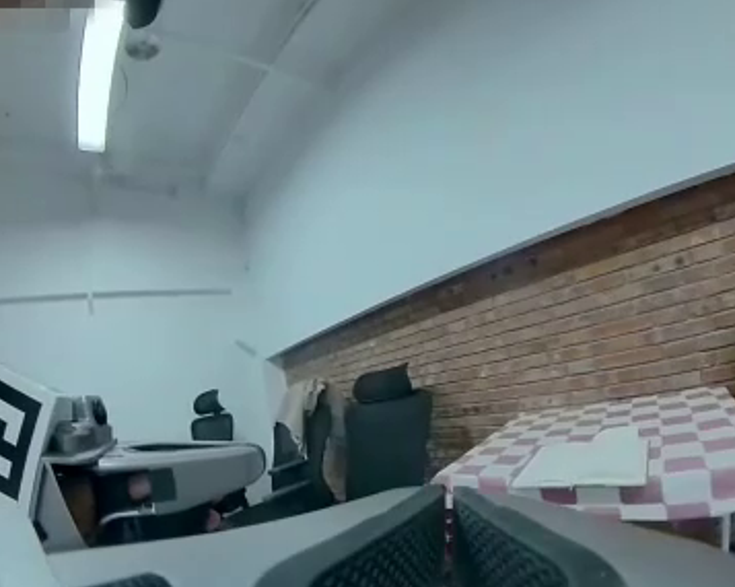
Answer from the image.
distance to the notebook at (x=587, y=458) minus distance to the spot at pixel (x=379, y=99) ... -119 cm
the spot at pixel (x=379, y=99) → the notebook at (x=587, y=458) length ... 197 cm
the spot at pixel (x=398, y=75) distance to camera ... 161 cm
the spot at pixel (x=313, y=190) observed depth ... 223 cm
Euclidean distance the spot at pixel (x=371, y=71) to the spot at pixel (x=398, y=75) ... 29 cm
